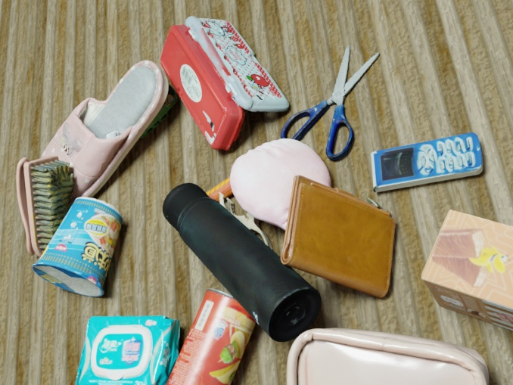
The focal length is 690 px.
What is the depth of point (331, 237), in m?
0.740
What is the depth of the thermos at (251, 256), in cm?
79.5
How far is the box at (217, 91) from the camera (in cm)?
96.2
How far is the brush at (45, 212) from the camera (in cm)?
96.1
